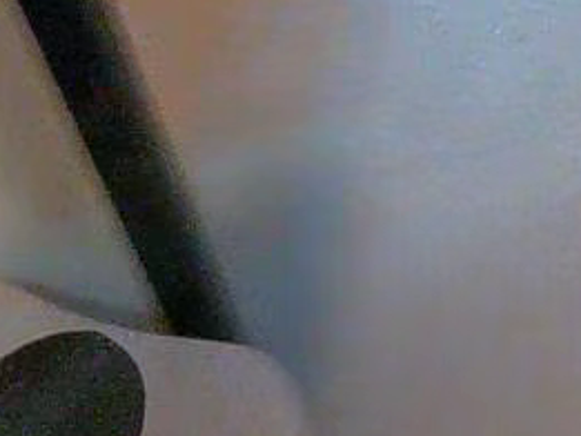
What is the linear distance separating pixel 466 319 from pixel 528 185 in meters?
0.080

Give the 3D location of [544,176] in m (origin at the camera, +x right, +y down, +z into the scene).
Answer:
(0.105, -0.017, 0.370)

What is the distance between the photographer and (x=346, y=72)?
1.167 feet

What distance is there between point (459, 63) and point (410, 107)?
27 mm

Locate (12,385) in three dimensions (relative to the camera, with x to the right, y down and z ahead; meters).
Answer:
(-0.026, 0.016, 0.084)

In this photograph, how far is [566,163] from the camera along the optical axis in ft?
1.199

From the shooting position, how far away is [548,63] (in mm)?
342

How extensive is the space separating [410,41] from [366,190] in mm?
71

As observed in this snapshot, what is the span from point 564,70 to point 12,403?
30.0cm

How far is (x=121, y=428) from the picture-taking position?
0.093 metres

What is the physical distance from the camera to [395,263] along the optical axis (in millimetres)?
410

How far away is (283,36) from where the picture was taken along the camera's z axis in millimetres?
349

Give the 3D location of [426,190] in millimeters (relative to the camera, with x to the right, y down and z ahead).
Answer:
(58, -11, 382)

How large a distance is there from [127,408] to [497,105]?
285mm

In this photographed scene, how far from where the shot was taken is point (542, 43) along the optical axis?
1.106 feet

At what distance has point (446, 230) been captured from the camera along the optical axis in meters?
0.393

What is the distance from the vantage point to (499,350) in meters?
0.431
